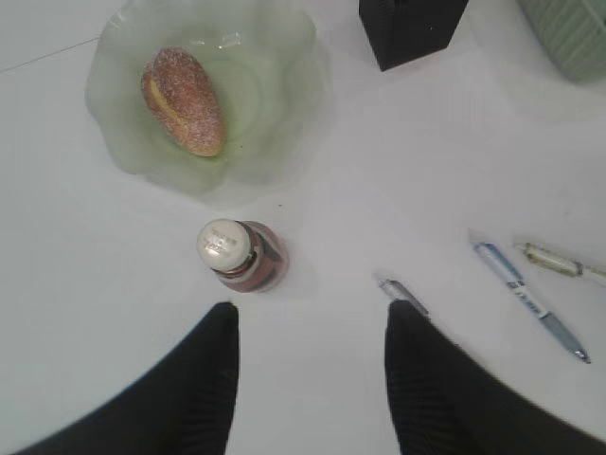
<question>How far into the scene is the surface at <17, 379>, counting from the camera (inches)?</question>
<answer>17.4</answer>
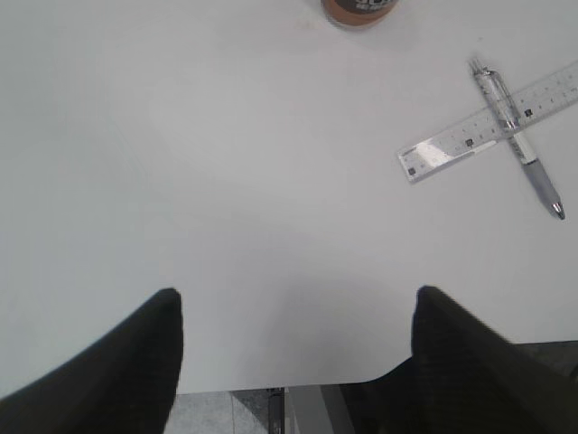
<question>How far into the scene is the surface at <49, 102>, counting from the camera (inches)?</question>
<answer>13.3</answer>
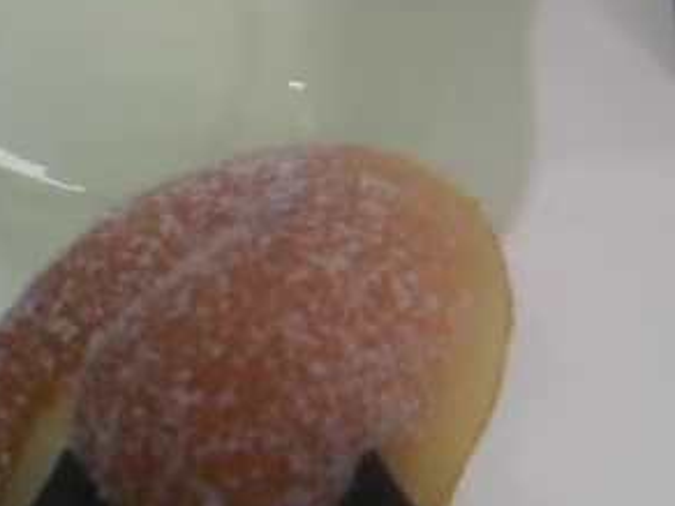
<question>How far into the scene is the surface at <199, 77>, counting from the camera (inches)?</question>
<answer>11.9</answer>
